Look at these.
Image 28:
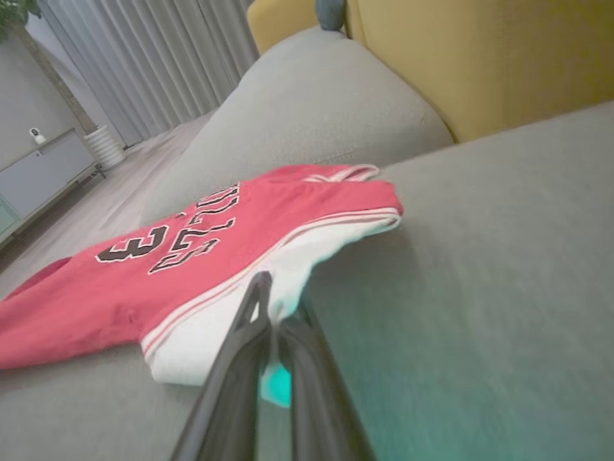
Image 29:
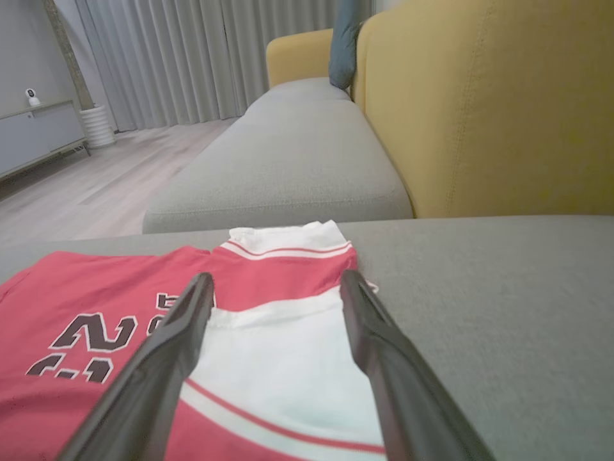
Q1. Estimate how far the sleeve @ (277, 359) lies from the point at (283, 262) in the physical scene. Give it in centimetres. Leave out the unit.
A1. 12.5

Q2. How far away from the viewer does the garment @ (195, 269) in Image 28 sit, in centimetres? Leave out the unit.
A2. 20.7

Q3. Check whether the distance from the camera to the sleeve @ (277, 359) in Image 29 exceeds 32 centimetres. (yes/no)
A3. No

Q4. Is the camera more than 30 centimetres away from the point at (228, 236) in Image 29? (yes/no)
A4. Yes

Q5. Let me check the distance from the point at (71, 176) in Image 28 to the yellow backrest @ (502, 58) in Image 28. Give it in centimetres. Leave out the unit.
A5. 304.9

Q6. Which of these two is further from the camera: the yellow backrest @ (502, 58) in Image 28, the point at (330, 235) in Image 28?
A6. yellow backrest @ (502, 58) in Image 28

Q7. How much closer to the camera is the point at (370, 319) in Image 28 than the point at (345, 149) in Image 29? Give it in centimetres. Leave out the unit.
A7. 64.0

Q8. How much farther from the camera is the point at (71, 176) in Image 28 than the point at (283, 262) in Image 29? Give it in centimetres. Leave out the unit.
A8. 215.4

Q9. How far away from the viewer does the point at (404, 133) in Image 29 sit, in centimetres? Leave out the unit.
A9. 71.1

